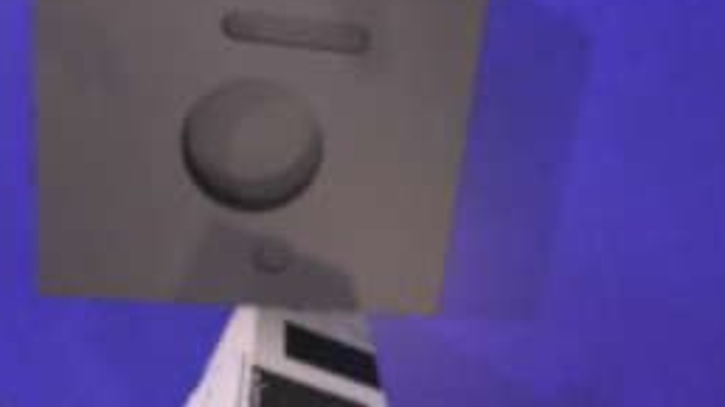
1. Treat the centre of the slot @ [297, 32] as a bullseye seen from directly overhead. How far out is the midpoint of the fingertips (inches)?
2.7
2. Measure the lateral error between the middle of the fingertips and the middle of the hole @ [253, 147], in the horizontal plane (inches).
1.3
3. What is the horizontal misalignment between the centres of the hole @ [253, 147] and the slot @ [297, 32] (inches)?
1.6
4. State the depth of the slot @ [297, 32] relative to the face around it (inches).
0.4
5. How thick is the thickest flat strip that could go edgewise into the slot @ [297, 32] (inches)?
0.4
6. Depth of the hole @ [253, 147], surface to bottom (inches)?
0.6
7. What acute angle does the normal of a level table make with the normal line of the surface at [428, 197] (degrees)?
0
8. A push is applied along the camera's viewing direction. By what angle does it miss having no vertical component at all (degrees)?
71
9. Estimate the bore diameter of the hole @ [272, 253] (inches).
0.6
